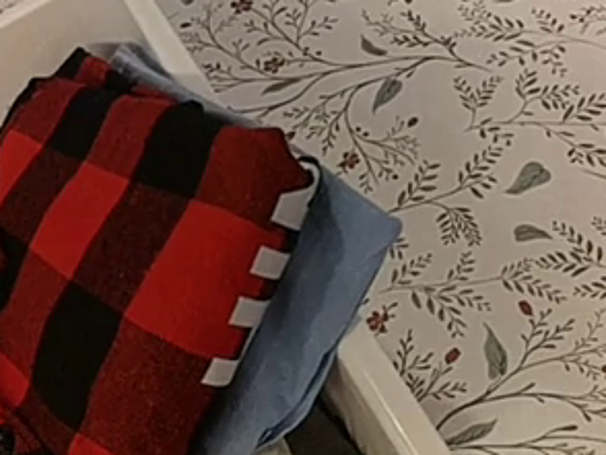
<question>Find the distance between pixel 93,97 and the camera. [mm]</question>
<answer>roughly 267 mm</answer>
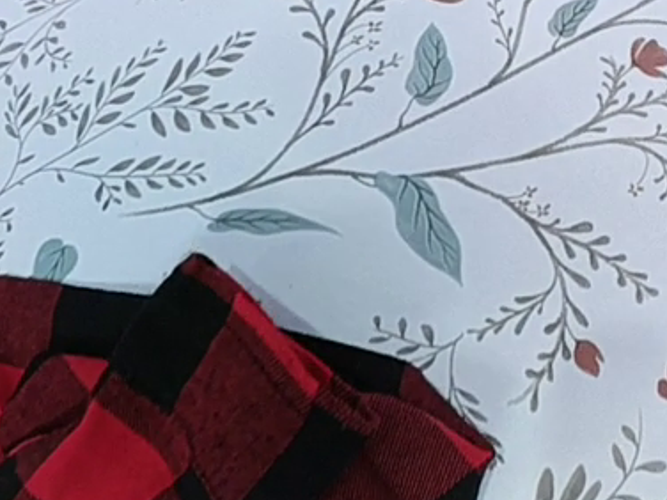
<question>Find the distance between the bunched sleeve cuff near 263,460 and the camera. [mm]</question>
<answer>roughly 136 mm</answer>
